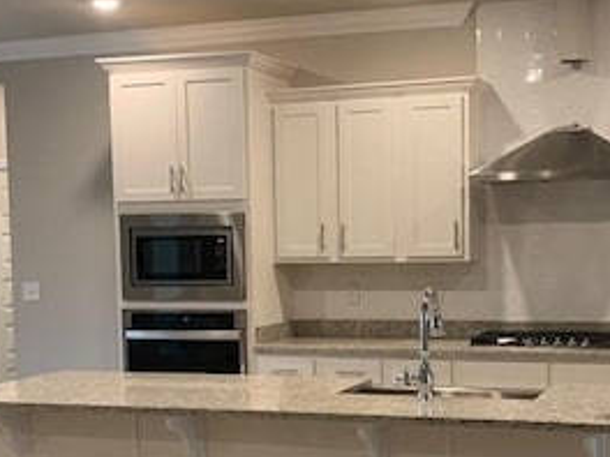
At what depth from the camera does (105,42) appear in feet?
22.7

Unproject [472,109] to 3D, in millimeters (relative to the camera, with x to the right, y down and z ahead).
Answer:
(876, -615, 5886)

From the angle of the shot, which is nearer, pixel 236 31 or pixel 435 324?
pixel 435 324

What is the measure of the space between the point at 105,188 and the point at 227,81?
1.36 metres

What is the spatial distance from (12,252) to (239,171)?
1995 millimetres

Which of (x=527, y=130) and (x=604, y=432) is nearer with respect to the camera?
(x=604, y=432)

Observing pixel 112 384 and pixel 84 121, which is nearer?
pixel 112 384

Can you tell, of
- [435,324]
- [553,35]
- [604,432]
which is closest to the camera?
[604,432]

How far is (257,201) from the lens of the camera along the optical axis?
6101mm

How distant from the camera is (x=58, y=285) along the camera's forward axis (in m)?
7.14

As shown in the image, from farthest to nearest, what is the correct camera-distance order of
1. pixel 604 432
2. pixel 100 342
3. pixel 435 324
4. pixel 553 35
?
pixel 100 342 → pixel 553 35 → pixel 435 324 → pixel 604 432

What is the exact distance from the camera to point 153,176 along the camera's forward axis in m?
6.22

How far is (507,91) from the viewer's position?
6042 millimetres

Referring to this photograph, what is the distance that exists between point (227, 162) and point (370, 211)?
807 millimetres

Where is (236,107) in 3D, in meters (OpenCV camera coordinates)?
(-0.36, -0.63, 6.03)

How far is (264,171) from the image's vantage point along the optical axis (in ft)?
20.2

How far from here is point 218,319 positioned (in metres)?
6.06

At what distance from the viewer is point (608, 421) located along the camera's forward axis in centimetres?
326

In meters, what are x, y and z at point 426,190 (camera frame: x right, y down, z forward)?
(0.64, -0.20, 5.91)

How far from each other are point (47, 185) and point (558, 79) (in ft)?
10.6

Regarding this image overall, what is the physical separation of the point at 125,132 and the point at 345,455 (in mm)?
3025

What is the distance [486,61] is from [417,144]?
2.05ft

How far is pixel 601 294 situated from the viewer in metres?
5.88
